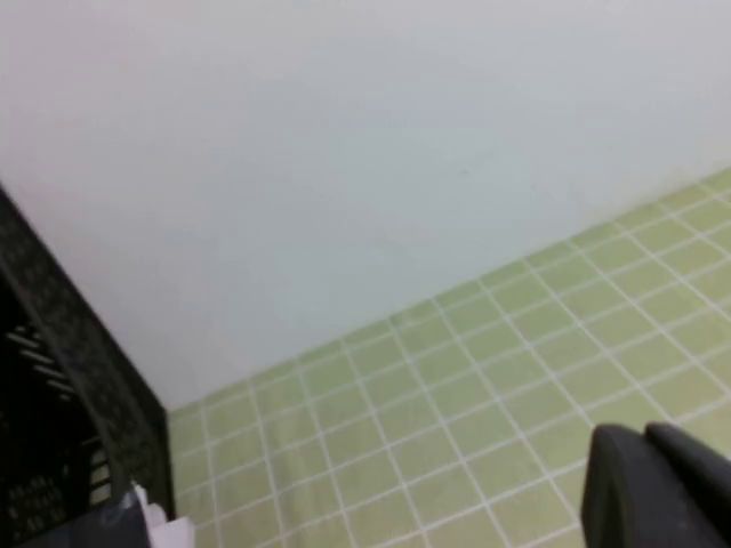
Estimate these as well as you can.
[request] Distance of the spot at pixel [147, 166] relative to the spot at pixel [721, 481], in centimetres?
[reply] About 47.1 cm.
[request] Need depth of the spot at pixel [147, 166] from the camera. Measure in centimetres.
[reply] About 50.3 cm.
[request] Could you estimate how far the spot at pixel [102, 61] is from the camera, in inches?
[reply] About 18.0 in.
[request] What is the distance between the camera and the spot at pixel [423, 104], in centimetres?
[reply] About 53.6 cm.
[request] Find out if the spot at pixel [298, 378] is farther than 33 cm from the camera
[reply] Yes.
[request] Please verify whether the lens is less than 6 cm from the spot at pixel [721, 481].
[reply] No.
